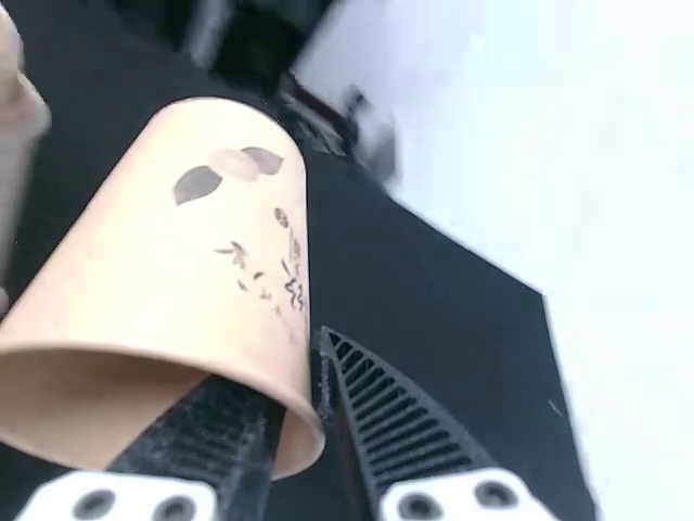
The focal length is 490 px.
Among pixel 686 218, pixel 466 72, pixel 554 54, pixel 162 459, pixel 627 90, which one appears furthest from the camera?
pixel 466 72

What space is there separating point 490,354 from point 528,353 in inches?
2.54

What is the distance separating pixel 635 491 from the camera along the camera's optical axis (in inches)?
20.47

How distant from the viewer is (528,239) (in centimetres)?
78.3

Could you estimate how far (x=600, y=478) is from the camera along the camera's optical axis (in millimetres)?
556

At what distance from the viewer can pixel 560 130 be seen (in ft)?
2.630

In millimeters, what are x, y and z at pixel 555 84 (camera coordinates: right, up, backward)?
(369, 291, -850)

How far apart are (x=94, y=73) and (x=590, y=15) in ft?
2.565

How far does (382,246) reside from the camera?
1.669 feet

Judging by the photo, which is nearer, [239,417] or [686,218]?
[239,417]

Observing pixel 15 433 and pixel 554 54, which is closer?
pixel 15 433

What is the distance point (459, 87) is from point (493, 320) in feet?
2.527

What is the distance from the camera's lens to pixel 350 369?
11.0 centimetres

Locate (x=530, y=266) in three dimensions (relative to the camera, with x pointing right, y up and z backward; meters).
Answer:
(0.292, -0.020, -0.759)

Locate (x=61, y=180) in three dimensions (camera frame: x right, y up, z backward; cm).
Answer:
(-20.0, 5.2, -35.4)

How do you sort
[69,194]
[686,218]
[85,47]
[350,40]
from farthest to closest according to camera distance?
1. [350,40]
2. [686,218]
3. [85,47]
4. [69,194]

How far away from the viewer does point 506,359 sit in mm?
520

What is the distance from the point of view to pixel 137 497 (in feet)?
0.240

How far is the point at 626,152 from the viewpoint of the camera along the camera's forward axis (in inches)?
26.56

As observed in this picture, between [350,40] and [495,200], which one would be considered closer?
[495,200]

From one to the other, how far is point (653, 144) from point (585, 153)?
108mm

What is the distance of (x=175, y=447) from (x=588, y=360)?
0.641 meters

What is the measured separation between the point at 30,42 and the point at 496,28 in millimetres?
963
